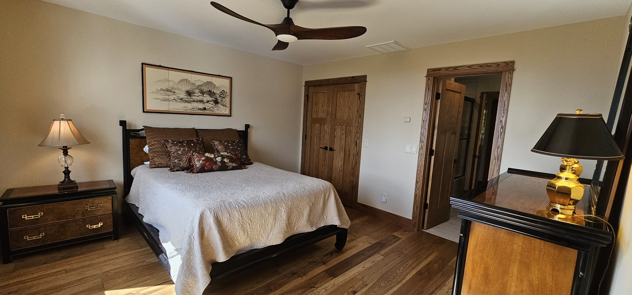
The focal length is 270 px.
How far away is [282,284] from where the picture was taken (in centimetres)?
221

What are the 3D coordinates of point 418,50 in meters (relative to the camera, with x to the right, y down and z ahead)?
(1.29, -1.22, 3.34)

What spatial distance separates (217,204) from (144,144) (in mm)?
1954

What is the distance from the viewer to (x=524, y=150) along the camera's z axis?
102 inches

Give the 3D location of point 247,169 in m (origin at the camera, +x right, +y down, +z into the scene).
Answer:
(-0.81, 0.27, 3.18)

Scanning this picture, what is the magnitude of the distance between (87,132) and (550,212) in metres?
3.96

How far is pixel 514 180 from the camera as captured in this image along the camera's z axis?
2.02 metres

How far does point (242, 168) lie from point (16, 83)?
222 cm

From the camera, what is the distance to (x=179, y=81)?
346 centimetres

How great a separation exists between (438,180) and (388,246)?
1192 mm

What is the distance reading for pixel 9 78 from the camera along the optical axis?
2.47m

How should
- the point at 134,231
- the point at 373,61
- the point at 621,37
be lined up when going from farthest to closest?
the point at 373,61
the point at 134,231
the point at 621,37

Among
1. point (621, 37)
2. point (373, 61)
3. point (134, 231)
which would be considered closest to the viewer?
point (621, 37)

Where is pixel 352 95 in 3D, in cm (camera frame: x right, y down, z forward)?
(56, -79, 409)

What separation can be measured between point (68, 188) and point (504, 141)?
433 cm

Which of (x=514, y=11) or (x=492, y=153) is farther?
(x=492, y=153)

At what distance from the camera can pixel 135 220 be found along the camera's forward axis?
8.77 ft

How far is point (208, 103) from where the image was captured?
12.3 ft

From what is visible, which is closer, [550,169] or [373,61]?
[550,169]

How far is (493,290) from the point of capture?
131 centimetres

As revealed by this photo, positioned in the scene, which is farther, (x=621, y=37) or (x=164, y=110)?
(x=164, y=110)

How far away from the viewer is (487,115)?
5.02 metres

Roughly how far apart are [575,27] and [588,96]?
62cm
